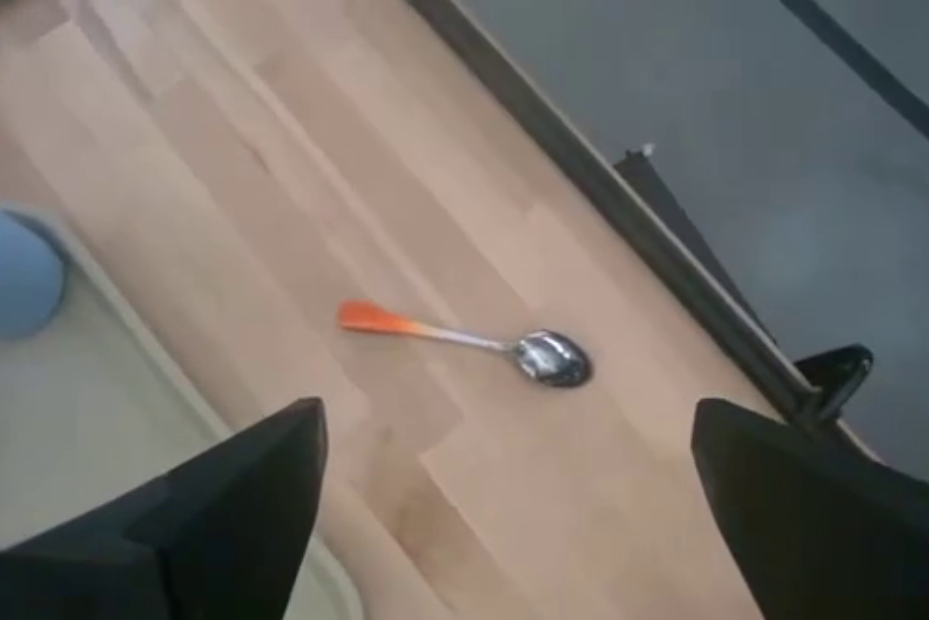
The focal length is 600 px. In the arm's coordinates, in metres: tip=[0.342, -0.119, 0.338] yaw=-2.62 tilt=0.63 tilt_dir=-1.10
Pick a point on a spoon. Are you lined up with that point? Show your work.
Spoon: pixel (471, 343)
Where the gripper would land, going straight down: (438, 481)
Gap right in the image: about 0.025 m
Gap up in the image: about 0.104 m
Image right, in the arm's axes = (cos(yaw), sin(yaw)) = (cos(-2.62), sin(-2.62)) = (-0.867, -0.498)
Image up, in the arm's axes = (-sin(yaw), cos(yaw)) = (0.498, -0.867)
Move = gap right * image right + gap up * image up = 0.025 * (-0.867, -0.498) + 0.104 * (0.498, -0.867) = (0.030, -0.103) m
New position = tip + move = (0.342, -0.119) + (0.030, -0.103) = (0.372, -0.222) m
Length of the move = sqrt(0.030^2 + (-0.103)^2) = 0.107 m
Lined up (within 0.02 m)? 0.107 >= 0.02, so no
